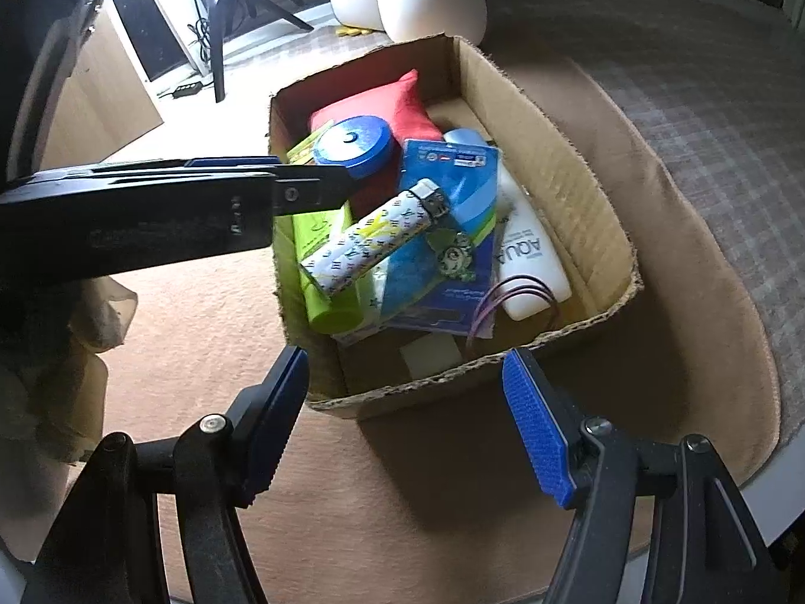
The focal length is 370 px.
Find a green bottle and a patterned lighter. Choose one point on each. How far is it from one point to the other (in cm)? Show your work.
Green bottle: pixel (331, 312), depth ≈ 16.5 cm
Patterned lighter: pixel (376, 243), depth ≈ 16.9 cm
Difference in the image plane ≈ 3.8 cm
Depth difference = 16.9 − 16.5 = 0.4 cm
Straight-line distance = √(difference in the image plane² + depth difference²) = √(3.8² + 0.4²) = 3.8 cm
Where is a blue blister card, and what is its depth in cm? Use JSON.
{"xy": [451, 226], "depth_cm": 19.3}
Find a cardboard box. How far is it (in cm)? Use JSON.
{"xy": [574, 197], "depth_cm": 19.3}
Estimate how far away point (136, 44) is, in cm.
43.3
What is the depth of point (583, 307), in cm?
19.5
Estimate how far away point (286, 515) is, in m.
0.17
